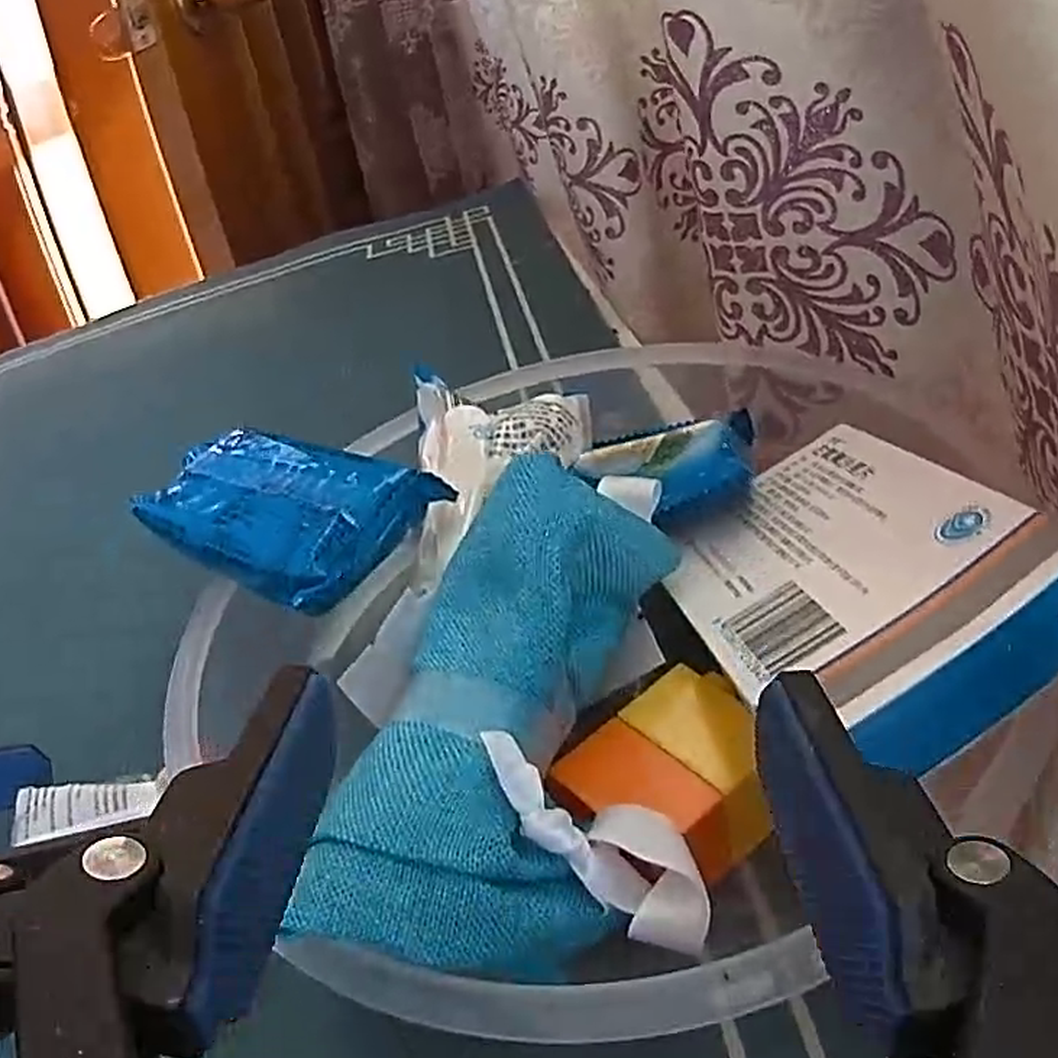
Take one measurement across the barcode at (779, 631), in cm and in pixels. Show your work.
Physical span ≈ 1.6 cm
Edge pixels: (746, 652), (821, 605)
Span in pixels = √((821 - 746)² + (652 - 605)²) = 89 px
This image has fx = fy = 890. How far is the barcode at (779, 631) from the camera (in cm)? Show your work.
Depth = focal length · physical span / span in pixels = 890 · 1.6 / 89 = 16.0 cm
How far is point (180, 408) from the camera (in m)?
0.442
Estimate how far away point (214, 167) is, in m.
0.731
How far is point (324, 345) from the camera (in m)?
0.460
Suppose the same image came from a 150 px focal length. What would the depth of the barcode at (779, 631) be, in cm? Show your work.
Depth = focal length · physical span / span in pixels = 150 · 1.6 / 89 = 2.7 cm
